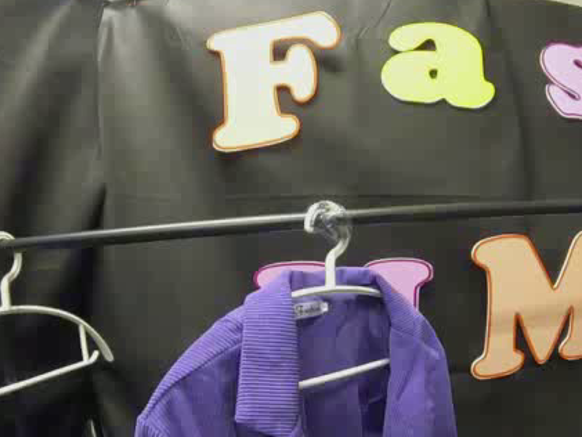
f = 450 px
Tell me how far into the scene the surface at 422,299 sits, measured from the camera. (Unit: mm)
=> 717 mm
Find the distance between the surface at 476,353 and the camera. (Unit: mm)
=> 690 mm
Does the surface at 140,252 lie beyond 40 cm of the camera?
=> Yes
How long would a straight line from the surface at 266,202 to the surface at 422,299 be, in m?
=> 0.332 m
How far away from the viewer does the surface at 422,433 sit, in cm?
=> 37.2 cm
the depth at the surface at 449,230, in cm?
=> 73.1 cm
